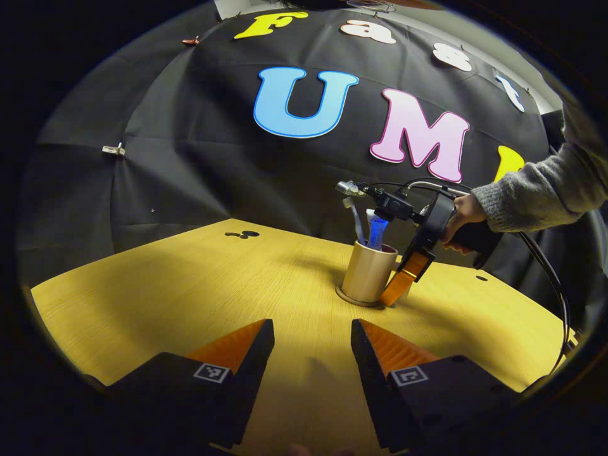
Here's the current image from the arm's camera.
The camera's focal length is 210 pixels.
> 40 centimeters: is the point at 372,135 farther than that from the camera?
yes
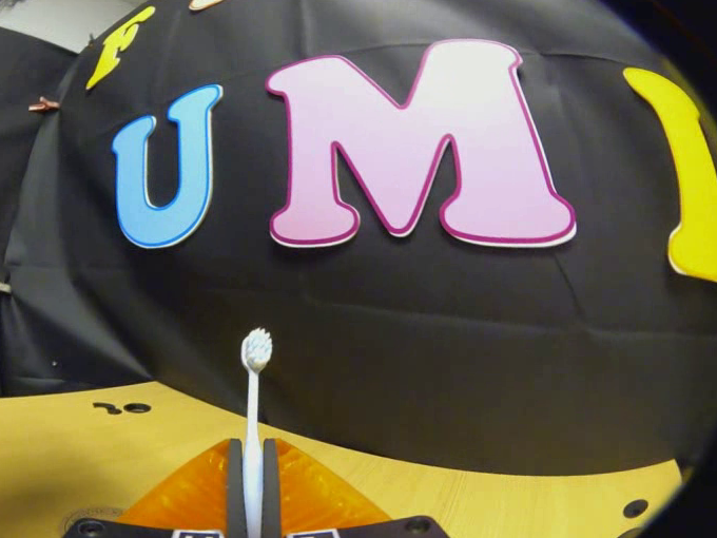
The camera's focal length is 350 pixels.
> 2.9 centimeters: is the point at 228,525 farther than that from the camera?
yes
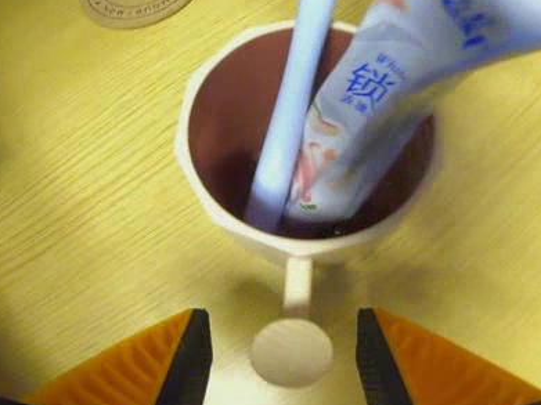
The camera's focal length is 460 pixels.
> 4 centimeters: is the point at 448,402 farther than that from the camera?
yes
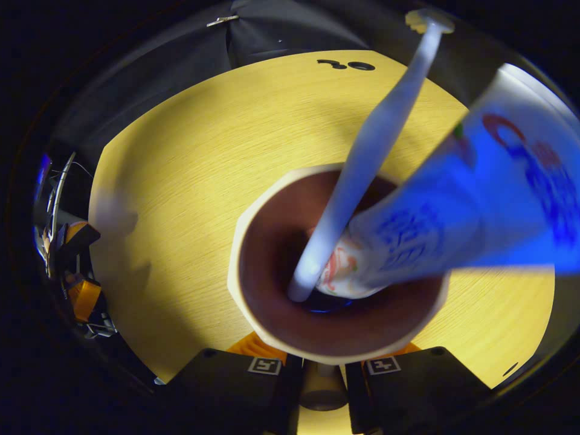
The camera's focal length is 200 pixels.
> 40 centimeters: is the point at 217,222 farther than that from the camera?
no
